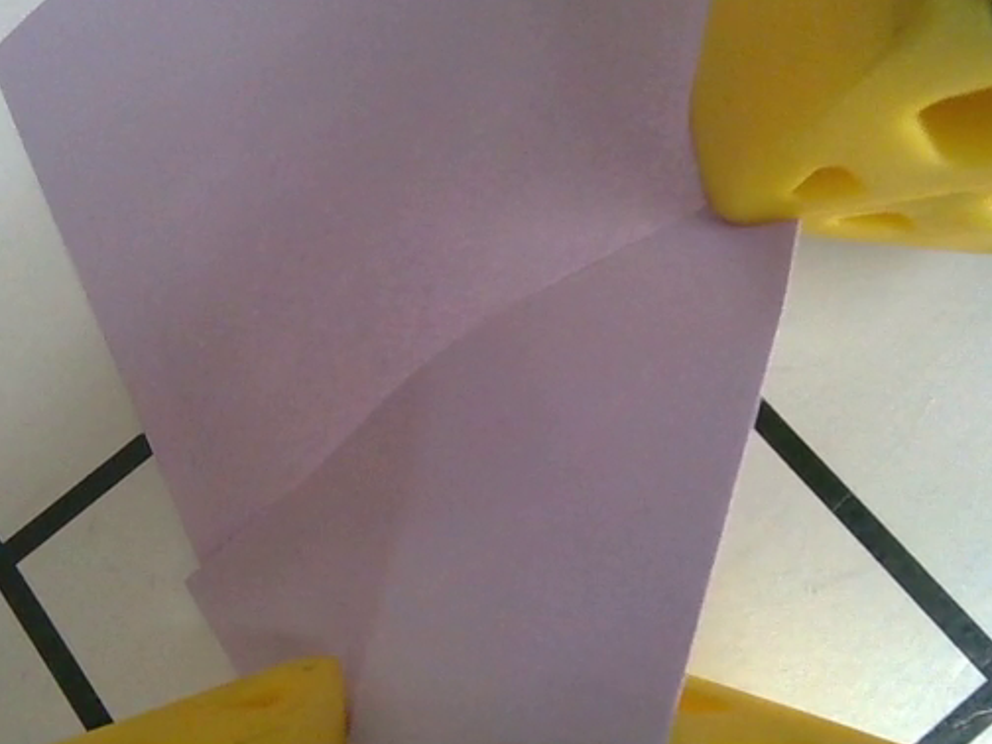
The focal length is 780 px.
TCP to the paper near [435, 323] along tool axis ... 40mm
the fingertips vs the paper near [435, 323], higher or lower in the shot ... Lower
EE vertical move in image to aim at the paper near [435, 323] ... Up
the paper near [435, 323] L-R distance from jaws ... 5mm left
